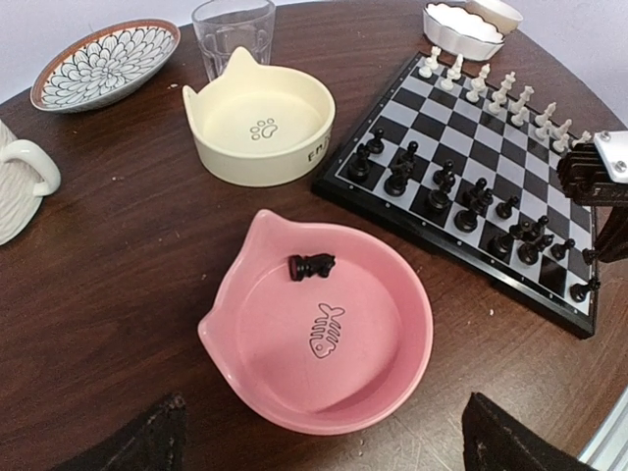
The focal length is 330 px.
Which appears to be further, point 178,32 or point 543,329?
point 178,32

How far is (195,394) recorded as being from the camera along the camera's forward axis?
188mm

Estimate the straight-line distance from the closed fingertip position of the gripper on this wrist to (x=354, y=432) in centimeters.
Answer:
11.6

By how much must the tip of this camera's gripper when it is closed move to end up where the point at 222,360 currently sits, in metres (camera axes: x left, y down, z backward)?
(0.053, 0.006, -0.063)

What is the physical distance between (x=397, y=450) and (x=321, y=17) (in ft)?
1.85

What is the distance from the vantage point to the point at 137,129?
291 millimetres

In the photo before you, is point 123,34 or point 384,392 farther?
point 123,34

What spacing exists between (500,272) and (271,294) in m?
0.17

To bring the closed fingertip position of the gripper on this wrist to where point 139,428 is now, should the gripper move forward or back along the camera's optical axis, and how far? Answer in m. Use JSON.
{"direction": "back", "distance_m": 0.026}

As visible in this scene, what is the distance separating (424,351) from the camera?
17.7 cm

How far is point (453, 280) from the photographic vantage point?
245mm

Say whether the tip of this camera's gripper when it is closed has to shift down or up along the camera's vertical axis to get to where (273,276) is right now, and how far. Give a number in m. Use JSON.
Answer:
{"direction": "up", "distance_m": 0.032}

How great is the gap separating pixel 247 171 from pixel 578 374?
12.97 inches

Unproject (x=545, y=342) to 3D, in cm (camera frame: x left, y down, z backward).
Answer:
(-18.4, 8.1, -22.5)

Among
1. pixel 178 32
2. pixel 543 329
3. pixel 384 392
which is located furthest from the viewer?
pixel 178 32

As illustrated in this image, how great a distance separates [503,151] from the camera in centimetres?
30.1

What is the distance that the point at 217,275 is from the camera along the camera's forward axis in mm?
228

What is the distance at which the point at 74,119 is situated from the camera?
0.30 m

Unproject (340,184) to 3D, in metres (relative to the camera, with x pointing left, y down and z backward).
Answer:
(-0.014, -0.047, -0.256)

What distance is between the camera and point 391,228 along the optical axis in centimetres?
25.2

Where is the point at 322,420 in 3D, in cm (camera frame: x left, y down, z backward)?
(0.1, 9.7, -16.6)

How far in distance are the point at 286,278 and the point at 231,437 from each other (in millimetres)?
112

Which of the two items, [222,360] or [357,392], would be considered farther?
[357,392]

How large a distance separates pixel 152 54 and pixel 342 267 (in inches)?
14.71

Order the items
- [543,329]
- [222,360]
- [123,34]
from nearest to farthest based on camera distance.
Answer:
[222,360], [543,329], [123,34]

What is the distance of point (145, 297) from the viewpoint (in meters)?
0.21

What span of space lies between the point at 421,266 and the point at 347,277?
63mm
